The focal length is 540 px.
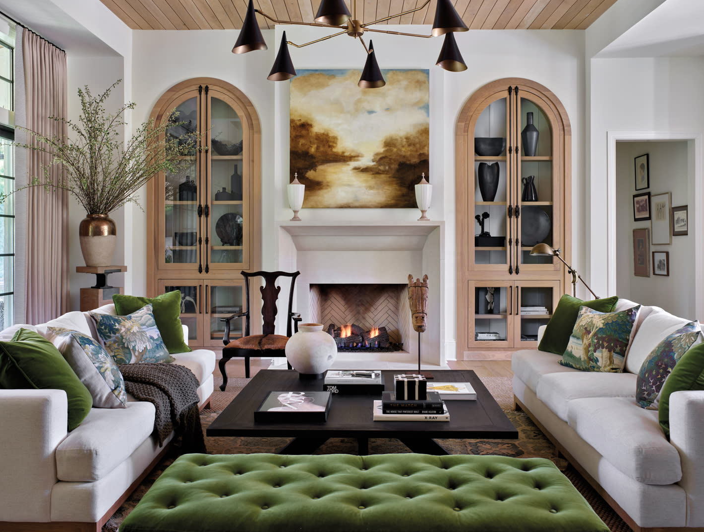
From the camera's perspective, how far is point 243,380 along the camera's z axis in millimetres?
4525

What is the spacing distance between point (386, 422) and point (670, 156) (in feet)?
16.6

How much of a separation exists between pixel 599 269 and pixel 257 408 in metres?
4.02

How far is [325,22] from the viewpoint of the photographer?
2.38 metres

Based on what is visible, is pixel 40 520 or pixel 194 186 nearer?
pixel 40 520

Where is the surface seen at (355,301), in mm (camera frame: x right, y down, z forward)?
(39, 380, 5783)

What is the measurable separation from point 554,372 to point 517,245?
95.5 inches

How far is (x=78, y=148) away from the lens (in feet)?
14.8

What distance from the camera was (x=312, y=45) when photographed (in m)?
5.14

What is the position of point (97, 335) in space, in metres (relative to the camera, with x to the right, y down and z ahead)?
(-1.41, 0.39, 2.99)

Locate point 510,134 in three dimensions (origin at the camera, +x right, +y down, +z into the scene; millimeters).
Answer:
(1550, -1288, 5326)

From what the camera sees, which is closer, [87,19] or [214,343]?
[87,19]

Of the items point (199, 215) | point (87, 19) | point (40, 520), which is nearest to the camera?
point (40, 520)

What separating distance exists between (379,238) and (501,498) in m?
3.85

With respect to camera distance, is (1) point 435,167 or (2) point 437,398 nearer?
(2) point 437,398

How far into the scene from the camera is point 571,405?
2.52 m

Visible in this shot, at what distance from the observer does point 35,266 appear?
14.4ft

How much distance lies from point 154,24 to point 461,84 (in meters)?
3.00

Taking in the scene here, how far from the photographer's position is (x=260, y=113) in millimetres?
5304

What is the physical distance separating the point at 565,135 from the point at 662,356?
348cm

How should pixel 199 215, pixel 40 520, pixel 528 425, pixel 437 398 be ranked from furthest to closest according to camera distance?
pixel 199 215
pixel 528 425
pixel 437 398
pixel 40 520

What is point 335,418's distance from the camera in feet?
7.55

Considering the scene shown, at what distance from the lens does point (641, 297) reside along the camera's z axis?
6371mm
